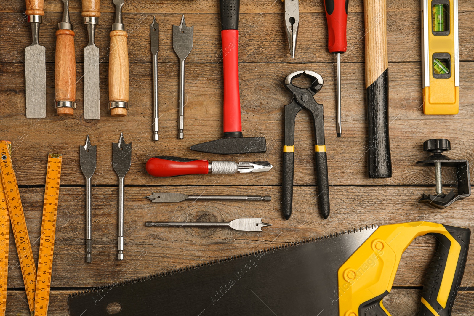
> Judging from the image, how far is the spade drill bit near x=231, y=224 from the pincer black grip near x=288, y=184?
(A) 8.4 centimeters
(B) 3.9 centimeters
(A) 8.4 centimeters
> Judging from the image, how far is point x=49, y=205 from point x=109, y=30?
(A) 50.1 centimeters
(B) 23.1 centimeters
(B) 23.1 centimeters
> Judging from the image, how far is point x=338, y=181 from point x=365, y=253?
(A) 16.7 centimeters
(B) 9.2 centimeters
(B) 9.2 centimeters
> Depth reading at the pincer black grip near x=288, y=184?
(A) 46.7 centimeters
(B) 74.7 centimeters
(A) 46.7 centimeters
